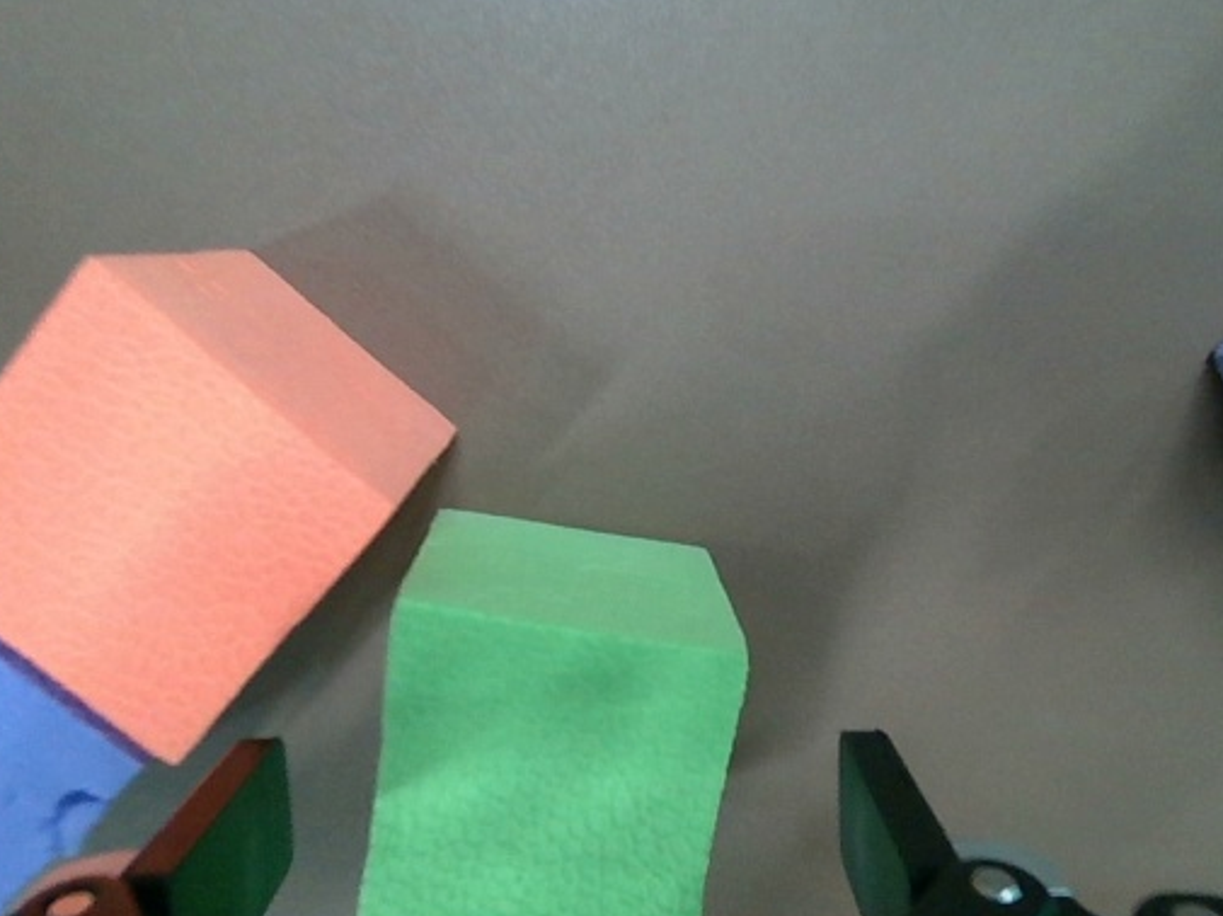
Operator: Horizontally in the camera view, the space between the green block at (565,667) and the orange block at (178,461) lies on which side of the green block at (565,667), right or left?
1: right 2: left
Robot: 2
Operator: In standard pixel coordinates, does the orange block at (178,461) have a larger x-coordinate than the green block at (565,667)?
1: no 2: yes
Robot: 1
